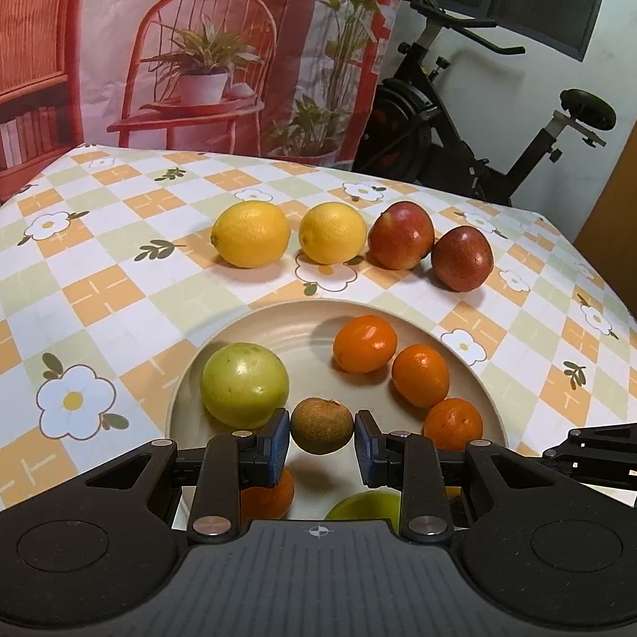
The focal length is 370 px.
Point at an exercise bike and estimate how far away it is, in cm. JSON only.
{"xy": [399, 149], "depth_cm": 128.8}
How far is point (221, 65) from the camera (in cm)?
70.6
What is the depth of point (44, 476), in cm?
15.0
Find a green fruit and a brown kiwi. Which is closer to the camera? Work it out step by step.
Green fruit: pixel (243, 383), depth ≈ 17.4 cm
Brown kiwi: pixel (322, 425), depth ≈ 14.1 cm
Compare the depths: 14.1 < 17.4
Closer: brown kiwi
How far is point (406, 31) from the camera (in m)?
1.037
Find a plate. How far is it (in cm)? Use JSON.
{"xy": [298, 330], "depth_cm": 24.7}
